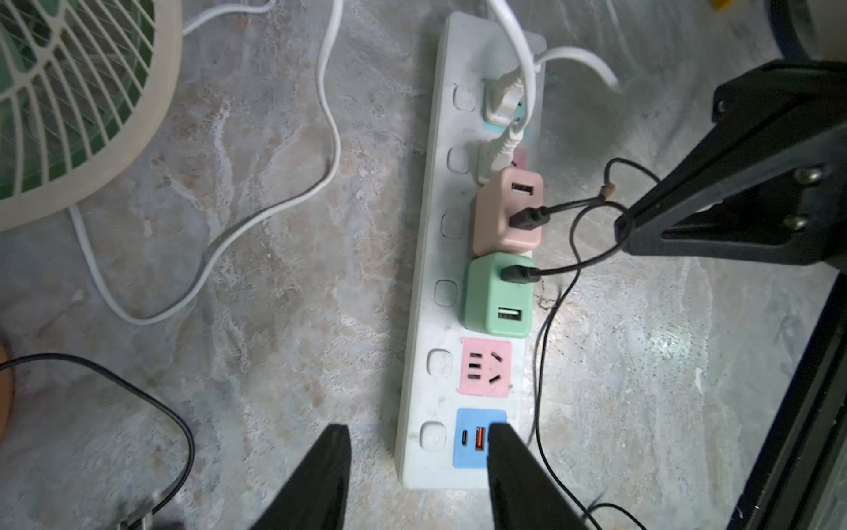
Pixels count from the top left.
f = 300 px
lateral delta fingertips to the pink adapter at (505, 211)
Give it in millimetres. Answer: 45 mm right.
tool tip to the power strip at (435, 257), distance please
Give it in millimetres. Answer: 111 mm.
Let me know the depth of the pink adapter at (505, 211). Give it in millimetres. Answer: 154 mm.
Find the gripper-frame vertical offset from the pointing axis to the pink adapter at (505, 211). Give it in millimetres. Answer: 42 mm up.
